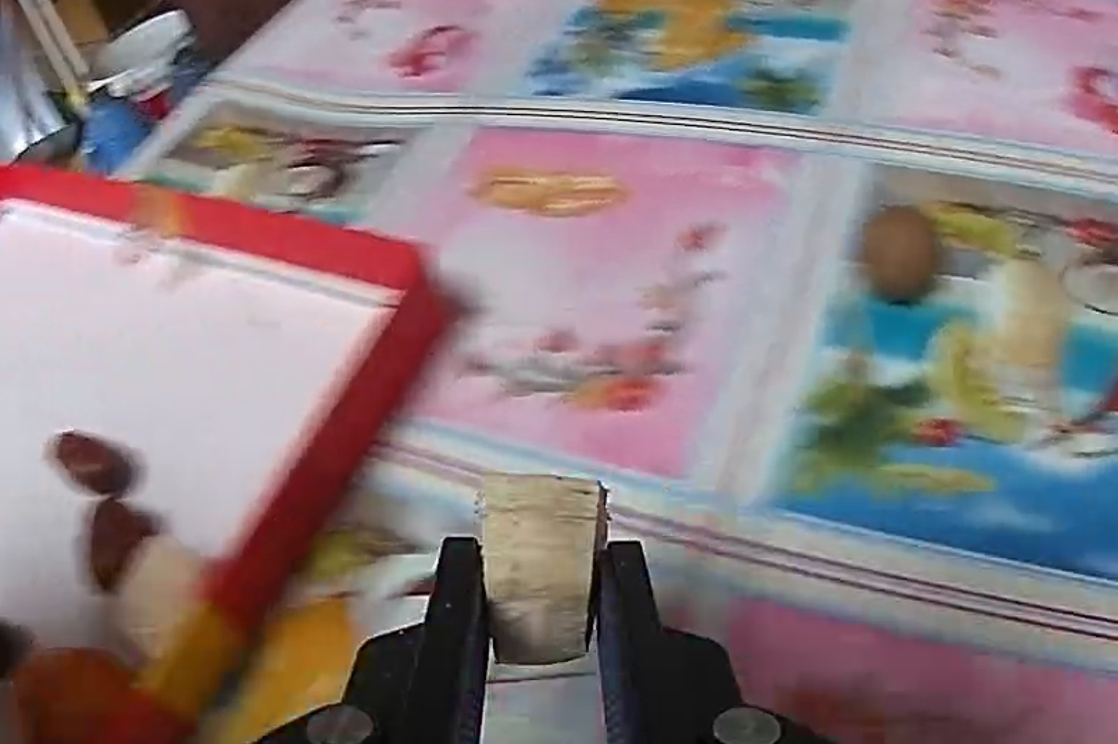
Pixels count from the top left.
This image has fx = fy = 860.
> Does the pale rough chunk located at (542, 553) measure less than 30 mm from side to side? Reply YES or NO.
YES.
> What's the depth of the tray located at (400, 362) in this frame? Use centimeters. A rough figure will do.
23 cm.
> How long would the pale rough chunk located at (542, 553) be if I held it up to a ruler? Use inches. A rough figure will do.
1 in.
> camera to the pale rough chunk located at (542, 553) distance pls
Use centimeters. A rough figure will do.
11 cm.
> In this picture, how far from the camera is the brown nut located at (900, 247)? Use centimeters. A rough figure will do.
20 cm.
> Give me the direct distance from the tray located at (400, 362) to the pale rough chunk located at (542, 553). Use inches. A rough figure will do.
5 in.
